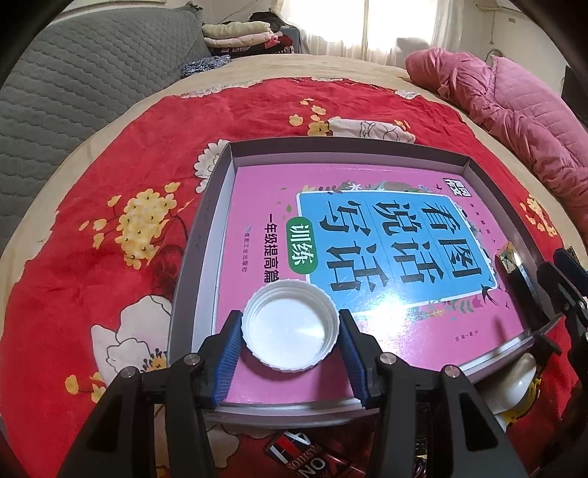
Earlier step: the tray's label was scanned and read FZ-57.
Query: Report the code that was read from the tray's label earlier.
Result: FZ-57
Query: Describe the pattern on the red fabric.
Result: White and yellow flowers
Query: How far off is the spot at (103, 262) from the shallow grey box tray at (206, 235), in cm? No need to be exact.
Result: Around 12cm
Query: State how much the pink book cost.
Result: Can't tell from the photo
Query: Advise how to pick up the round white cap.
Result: Grip it gently by its ribbed sides
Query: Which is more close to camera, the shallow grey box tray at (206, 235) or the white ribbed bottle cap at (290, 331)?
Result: The white ribbed bottle cap
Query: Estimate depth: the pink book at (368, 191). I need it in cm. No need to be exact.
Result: Around 20cm
